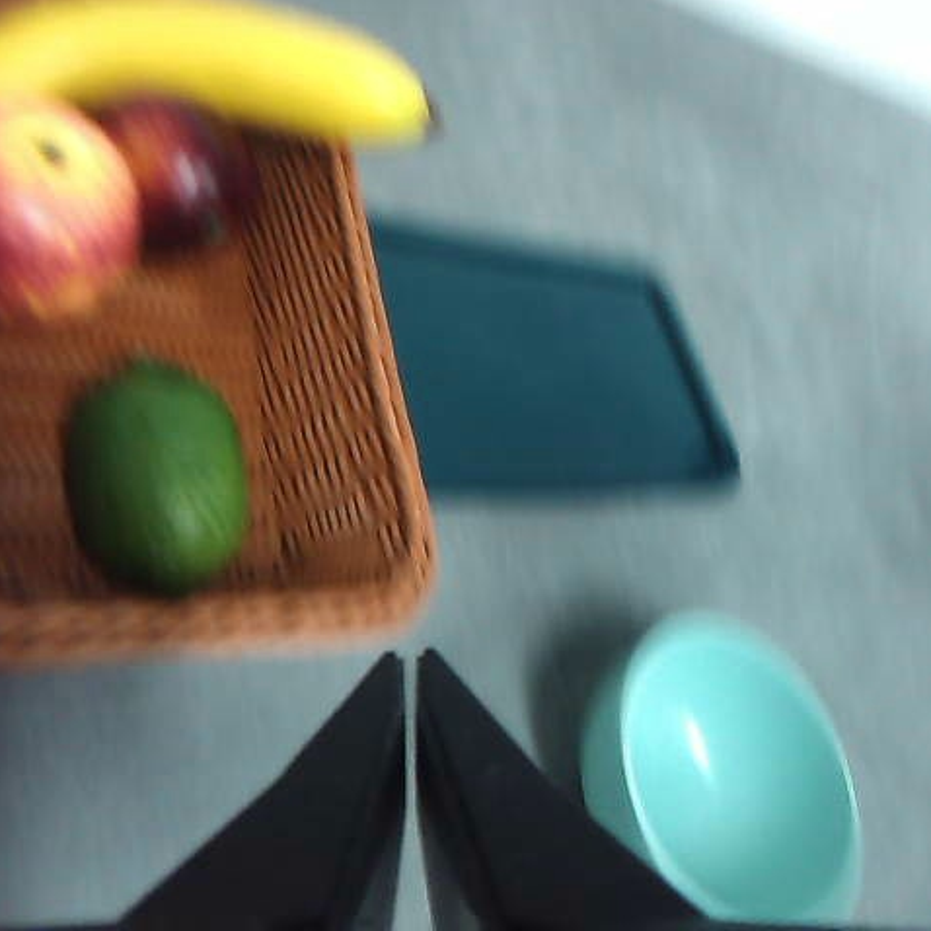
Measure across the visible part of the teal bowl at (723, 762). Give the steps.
True size ≈ 12.2 cm
Edges: (616, 671), (860, 884)
Apparent size = √((860 - 616)² + (884 - 671)²) = 324 px
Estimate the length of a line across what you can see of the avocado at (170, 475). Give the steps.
True size ≈ 5.6 cm
Edges: (69, 496), (245, 461)
Apparent size = √((245 - 69)² + (496 - 461)²) = 179 px
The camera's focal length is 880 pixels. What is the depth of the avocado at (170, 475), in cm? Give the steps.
Distance = focal length × true size / apparent size = 880 × 5.6 / 179 = 27.5 cm
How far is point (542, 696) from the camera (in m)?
0.379
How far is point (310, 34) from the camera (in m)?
0.361
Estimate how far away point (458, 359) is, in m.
0.451
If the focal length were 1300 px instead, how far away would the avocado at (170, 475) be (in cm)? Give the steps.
Distance = focal length × true size / apparent size = 1300 × 5.6 / 179 = 40.7 cm
